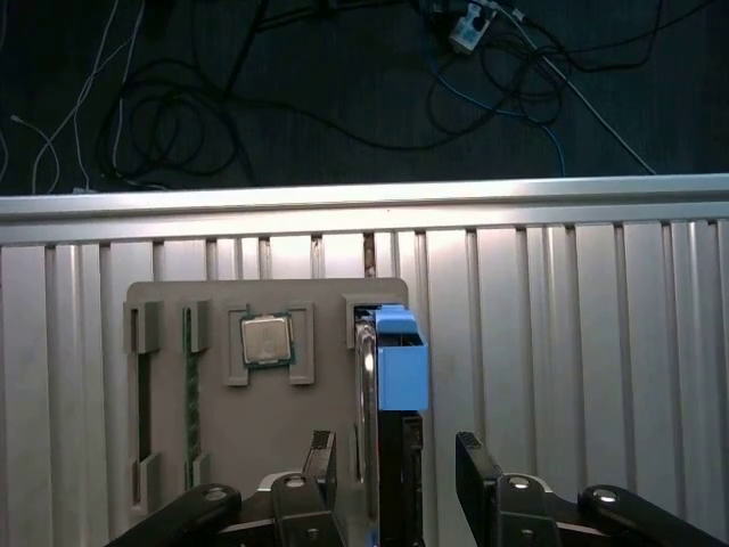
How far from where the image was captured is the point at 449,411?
13.53 inches

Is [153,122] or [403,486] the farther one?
[153,122]

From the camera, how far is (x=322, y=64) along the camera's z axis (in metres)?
1.190

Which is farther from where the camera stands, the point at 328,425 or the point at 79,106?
the point at 79,106

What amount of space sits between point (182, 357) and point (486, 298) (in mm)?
232

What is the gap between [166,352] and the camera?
326 mm

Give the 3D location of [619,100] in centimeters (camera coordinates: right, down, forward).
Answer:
(71.4, -50.1, 125.2)

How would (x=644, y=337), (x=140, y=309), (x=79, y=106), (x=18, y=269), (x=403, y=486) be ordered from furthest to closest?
(x=79, y=106) > (x=644, y=337) > (x=18, y=269) > (x=140, y=309) > (x=403, y=486)

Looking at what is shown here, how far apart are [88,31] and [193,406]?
1278 millimetres

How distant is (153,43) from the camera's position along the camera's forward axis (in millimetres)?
1170

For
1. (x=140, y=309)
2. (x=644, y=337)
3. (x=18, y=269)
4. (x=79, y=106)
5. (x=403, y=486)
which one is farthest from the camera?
(x=79, y=106)

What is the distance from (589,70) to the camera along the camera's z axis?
1.246 meters

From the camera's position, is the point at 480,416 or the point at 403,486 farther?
the point at 480,416

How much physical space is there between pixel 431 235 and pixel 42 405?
1.034 feet

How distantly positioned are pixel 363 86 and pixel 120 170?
0.673 meters

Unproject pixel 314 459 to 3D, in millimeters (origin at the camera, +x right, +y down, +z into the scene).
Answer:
(-13, 49, 122)

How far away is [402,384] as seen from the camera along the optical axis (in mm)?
184

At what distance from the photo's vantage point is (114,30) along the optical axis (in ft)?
3.832

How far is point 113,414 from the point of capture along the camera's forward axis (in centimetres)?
33.1

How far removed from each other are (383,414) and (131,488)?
0.219 metres

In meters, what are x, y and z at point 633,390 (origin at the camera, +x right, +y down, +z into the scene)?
(0.212, 0.087, 0.352)

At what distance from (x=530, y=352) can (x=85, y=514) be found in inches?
13.94

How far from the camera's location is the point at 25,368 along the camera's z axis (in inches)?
12.92
